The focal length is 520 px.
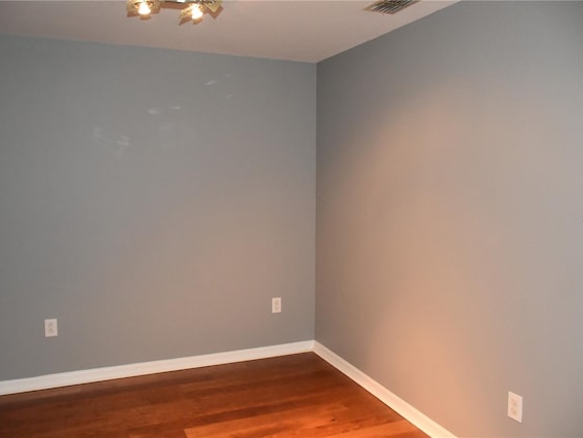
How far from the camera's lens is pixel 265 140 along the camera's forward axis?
12.7 feet

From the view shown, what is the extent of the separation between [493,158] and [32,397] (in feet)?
9.93

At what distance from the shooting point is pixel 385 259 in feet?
10.5

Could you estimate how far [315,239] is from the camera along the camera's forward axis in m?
4.07

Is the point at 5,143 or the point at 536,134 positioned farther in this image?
the point at 5,143

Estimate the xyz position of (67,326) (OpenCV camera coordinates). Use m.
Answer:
(-1.48, 0.71, 3.40)

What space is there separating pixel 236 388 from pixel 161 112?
1.92 meters

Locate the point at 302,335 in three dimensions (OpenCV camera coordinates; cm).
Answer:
(8, 92, 411)

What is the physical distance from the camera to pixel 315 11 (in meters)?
2.71

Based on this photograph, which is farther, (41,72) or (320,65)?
(320,65)

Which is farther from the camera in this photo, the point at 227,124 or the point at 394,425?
the point at 227,124

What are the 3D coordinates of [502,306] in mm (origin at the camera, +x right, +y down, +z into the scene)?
(961, 400, 2383)

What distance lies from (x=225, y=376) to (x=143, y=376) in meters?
0.57

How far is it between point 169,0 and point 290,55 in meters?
1.46

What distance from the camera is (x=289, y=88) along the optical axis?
392 cm

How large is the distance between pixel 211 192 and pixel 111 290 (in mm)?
963

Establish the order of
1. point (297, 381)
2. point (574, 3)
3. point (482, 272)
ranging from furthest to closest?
point (297, 381) > point (482, 272) > point (574, 3)

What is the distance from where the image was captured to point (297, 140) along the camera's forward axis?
3968 millimetres

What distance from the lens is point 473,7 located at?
97.7 inches

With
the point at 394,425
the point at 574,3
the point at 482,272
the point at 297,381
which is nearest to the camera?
the point at 574,3

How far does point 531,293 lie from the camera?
2.24 meters

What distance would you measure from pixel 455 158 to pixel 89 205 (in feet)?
7.55

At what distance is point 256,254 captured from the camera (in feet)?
12.8
